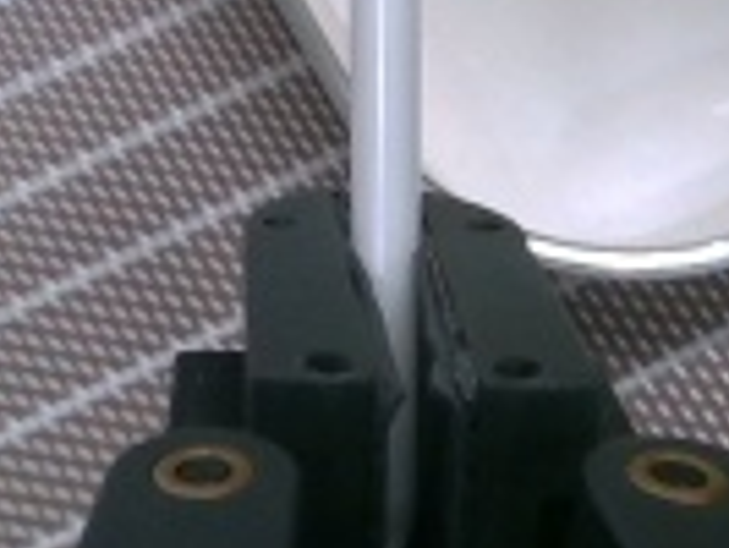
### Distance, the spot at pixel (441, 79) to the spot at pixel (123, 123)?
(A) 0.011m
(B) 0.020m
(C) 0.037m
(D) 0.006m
C

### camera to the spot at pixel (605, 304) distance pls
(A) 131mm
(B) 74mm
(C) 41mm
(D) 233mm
A

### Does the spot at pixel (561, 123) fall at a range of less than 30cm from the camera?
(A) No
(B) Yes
B

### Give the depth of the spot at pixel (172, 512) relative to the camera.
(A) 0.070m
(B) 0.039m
A

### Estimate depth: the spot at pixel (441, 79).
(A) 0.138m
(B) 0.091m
A

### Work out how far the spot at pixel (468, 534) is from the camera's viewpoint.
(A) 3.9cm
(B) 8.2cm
B

